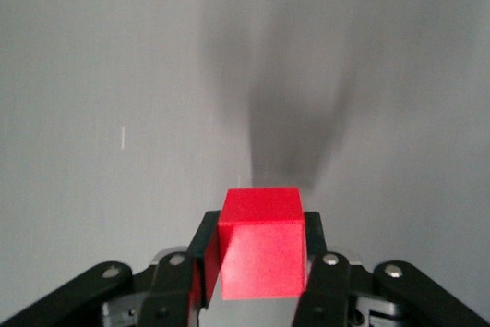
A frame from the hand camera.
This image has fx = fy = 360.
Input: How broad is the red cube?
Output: ~3.4 cm
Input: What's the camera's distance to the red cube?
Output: ~13.8 cm
